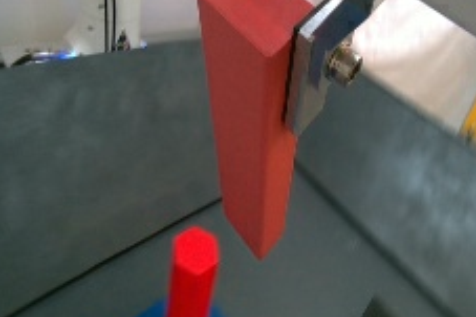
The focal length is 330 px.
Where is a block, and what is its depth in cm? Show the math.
Location: (196, 252)
Edge pixels: (169, 293), (211, 298)
Size in pixels = sqrt((211 - 169)^2 + (298 - 293)^2) = 42 px
Physical size: about 3.7 cm
Depth = focal length * physical size / size in pixels = 330 * 3.7 / 42 = 29.1 cm
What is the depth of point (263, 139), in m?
0.14
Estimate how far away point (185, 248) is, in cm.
28.5
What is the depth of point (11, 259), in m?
0.36
